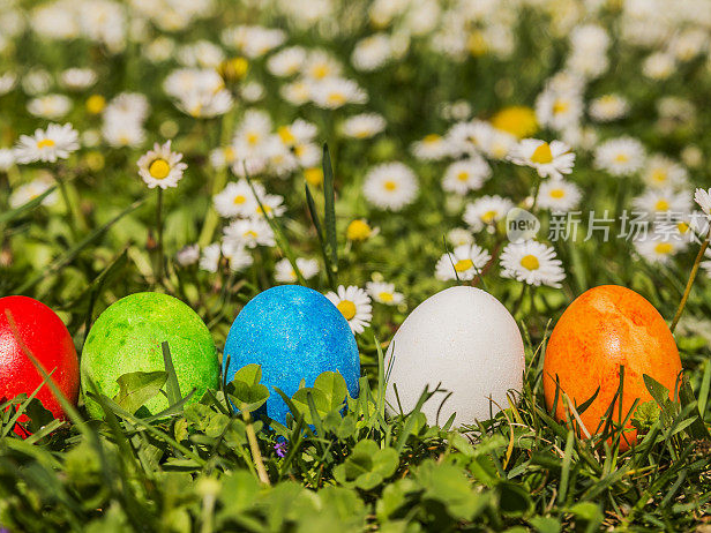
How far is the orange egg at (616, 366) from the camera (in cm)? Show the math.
Opposite edges: (622, 286), (622, 450)
True span: about 5.2 cm
Span in pixels = 450 - 286 = 164 px
Focal length: about 2090 px
Distance = focal length * true span / span in pixels = 2090 * 5.2 / 164 = 66.3 cm
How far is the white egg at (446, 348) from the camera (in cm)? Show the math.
Opposite edges: (384, 358), (525, 358)
True span: about 4.5 cm
Span in pixels = 525 - 384 = 141 px
Distance = focal length * true span / span in pixels = 2090 * 4.5 / 141 = 66.7 cm
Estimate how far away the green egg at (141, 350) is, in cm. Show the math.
Opposite edges: (80, 357), (218, 357)
True span: about 4.4 cm
Span in pixels = 218 - 80 = 138 px
Distance = focal length * true span / span in pixels = 2090 * 4.4 / 138 = 66.6 cm
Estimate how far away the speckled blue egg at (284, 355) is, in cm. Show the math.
Opposite edges: (285, 284), (285, 425)
True span: about 4.5 cm
Span in pixels = 425 - 284 = 141 px
Distance = focal length * true span / span in pixels = 2090 * 4.5 / 141 = 66.7 cm
